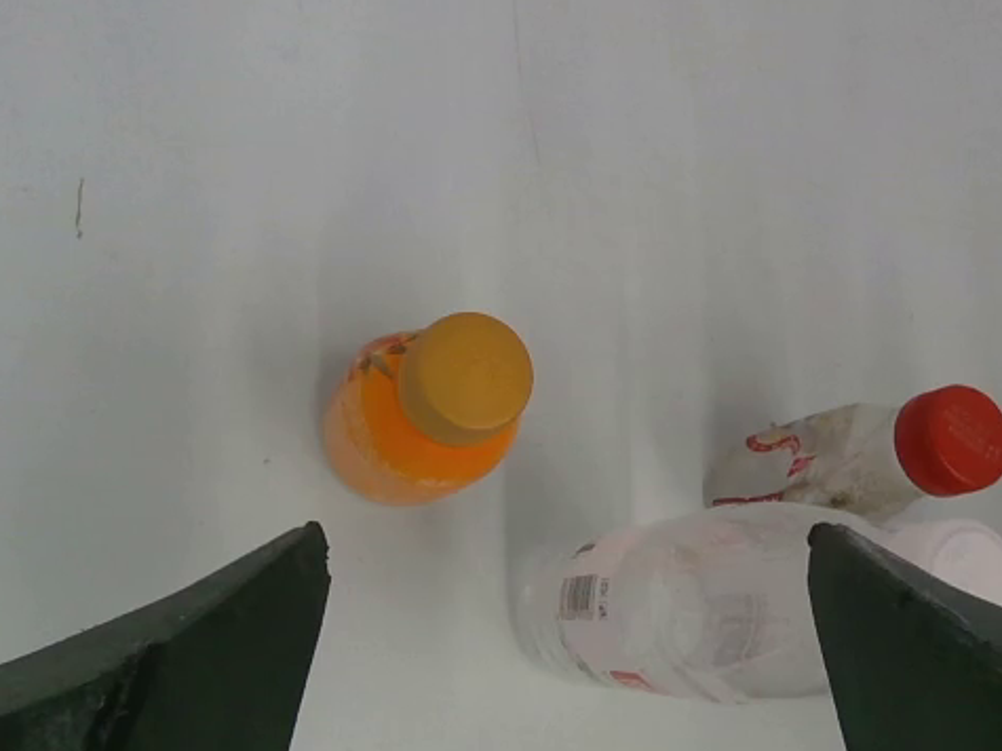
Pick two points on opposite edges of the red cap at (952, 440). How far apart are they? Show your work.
Physical size ≈ 3.9 cm
Edges: (939, 388), (965, 493)
Size in the image = √((965 − 939)² + (493 − 388)²) = 108 px
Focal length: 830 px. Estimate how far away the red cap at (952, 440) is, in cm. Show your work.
Depth = focal length × physical size ÷ size in the image = 830 × 3.9 ÷ 108 = 30.0 cm
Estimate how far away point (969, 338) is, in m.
0.52
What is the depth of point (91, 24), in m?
0.34
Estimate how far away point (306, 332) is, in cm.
35.3
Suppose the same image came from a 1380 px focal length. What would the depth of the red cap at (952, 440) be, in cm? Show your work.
Depth = focal length × physical size ÷ size in the image = 1380 × 3.9 ÷ 108 = 49.8 cm
